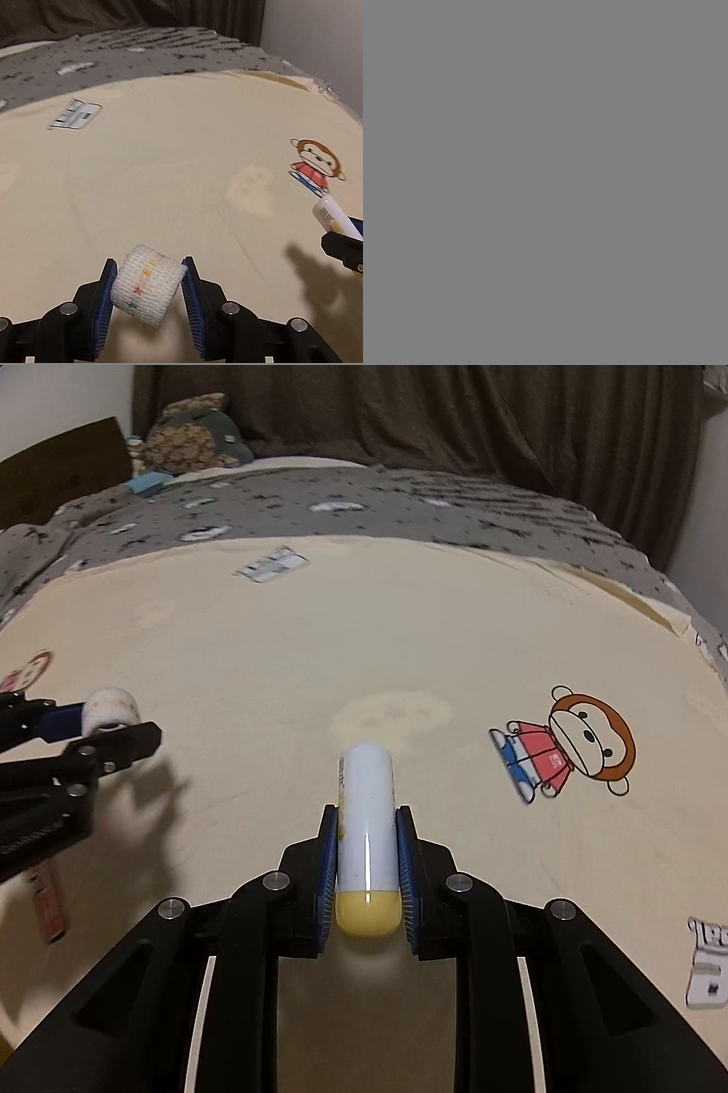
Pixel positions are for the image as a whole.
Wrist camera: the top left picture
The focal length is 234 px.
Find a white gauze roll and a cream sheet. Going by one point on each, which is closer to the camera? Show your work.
White gauze roll: at (147, 289), depth ≈ 9.7 cm
Cream sheet: at (112, 197), depth ≈ 22.0 cm
Comparison: 9.7 < 22.0
Answer: white gauze roll
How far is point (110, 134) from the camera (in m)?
0.283
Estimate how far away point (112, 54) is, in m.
0.527
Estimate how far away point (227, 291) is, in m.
0.162
